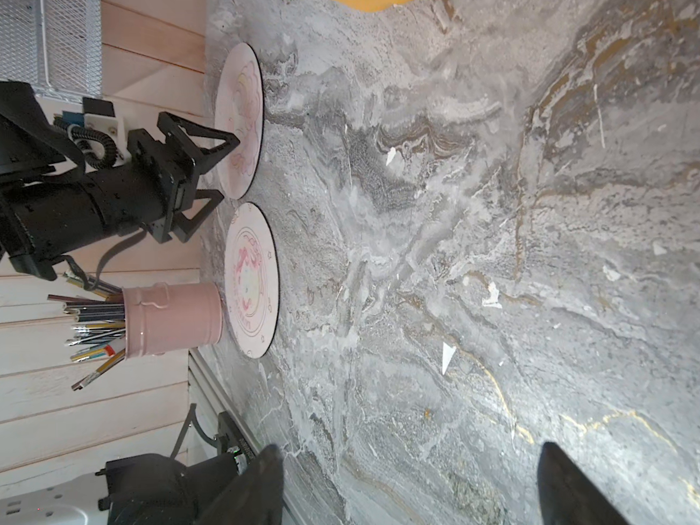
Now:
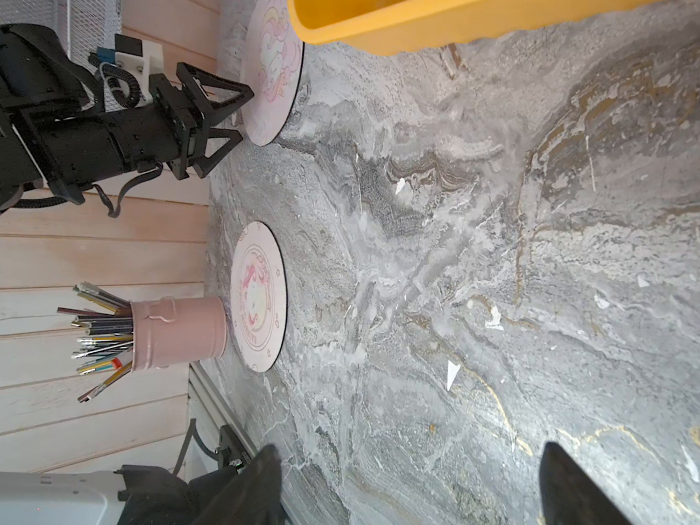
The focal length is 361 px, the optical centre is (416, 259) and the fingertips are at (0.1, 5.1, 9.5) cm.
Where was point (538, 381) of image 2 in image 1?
[540, 362]
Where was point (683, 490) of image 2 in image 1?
out of view
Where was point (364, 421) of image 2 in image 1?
[358, 408]
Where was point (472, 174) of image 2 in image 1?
[467, 137]
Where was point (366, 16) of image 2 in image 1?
out of view
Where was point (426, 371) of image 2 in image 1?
[420, 354]
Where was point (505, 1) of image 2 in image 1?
out of view
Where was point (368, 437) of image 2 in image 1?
[362, 423]
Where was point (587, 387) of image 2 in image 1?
[595, 368]
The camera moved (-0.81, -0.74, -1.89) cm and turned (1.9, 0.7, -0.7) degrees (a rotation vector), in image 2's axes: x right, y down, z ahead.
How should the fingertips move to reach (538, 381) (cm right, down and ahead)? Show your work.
In image 1: (540, 362)
Lens distortion: small
With the camera's turn undone = (540, 362) rotated by (-1.9, -0.7, 0.7) degrees = (535, 376)
Disparity in y = 376 - 381 = -5 px, too small to triangulate
Depth by eye ≈ 19.8 cm
Right of the camera ≈ 6.7 cm
Down from the camera ≈ 6.2 cm
From the fingertips = (right, down, depth) - fingertips = (6.7, 6.2, 19.8) - (0.1, 5.1, 9.5) = (6.6, 1.1, 10.3) cm
If I closed now, would that point be between the fingertips? no
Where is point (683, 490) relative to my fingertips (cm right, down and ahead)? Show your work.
In image 1: out of view, so can't triangulate
Depth by eye ≈ 15.2 cm
Right of the camera ≈ 11.3 cm
Down from the camera ≈ 9.1 cm
From the fingertips = (right, down, depth) - fingertips = (11.3, 9.1, 15.2) - (0.1, 5.1, 9.5) = (11.2, 4.0, 5.7) cm
If I closed now, would that point be between the fingertips? no
